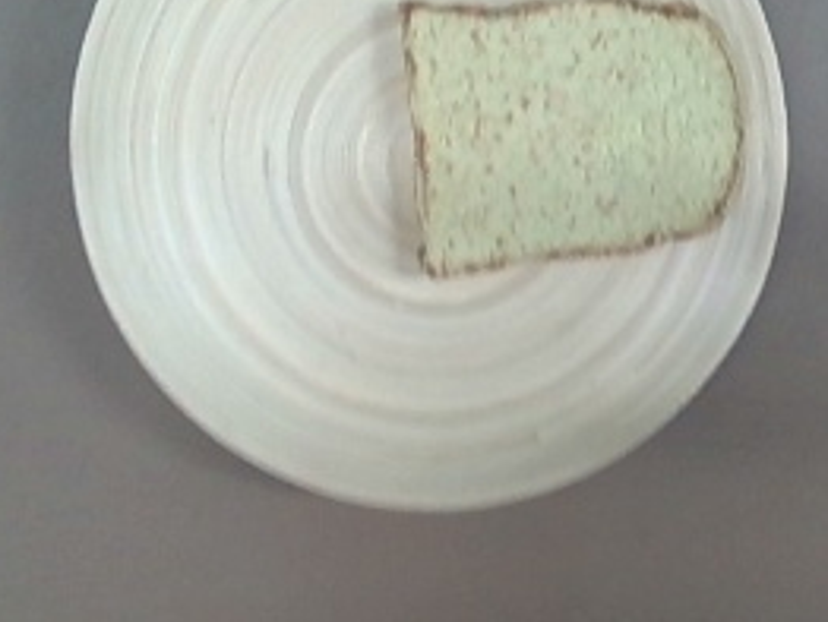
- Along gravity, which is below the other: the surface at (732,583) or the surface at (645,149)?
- The surface at (732,583) is lower.
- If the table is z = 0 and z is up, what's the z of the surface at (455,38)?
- It's 0.029 m up.
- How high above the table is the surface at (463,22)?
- Its height is 0.030 m.
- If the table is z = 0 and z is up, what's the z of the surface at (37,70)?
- Its height is 0.000 m.
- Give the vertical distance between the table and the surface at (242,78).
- Its height is 0.016 m.
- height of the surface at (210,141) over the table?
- It's 0.017 m up.
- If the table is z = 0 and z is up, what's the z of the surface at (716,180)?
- Its height is 0.046 m.
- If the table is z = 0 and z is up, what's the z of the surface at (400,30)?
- It's 0.017 m up.
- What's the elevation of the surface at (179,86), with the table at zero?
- It's 0.024 m up.
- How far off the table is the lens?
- The camera is at 0.558 m.
